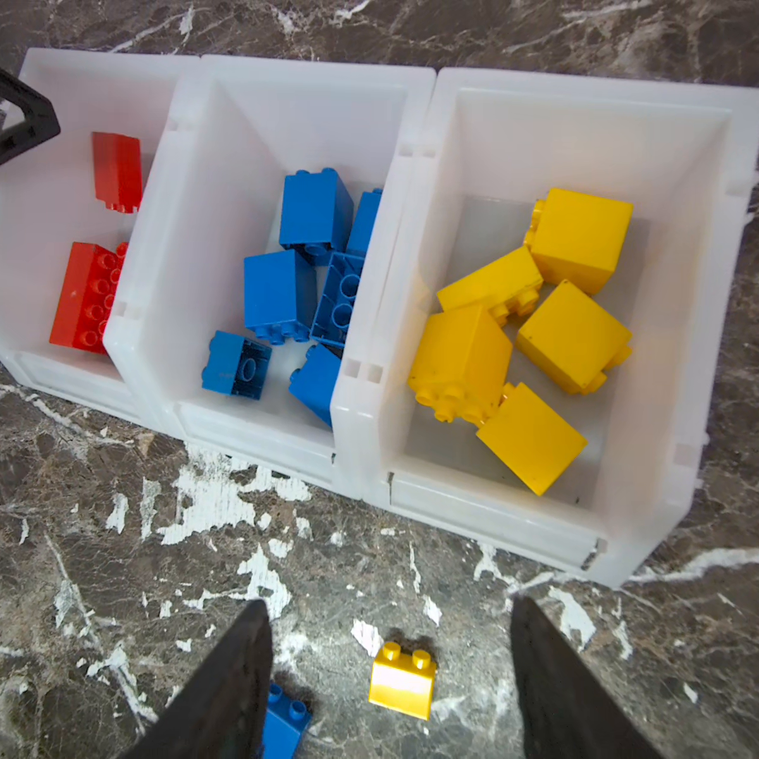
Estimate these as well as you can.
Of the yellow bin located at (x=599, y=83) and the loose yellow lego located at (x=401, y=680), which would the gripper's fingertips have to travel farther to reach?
yellow bin
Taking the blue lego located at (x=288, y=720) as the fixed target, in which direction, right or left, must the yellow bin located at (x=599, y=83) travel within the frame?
left
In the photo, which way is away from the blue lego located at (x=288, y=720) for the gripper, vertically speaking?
up
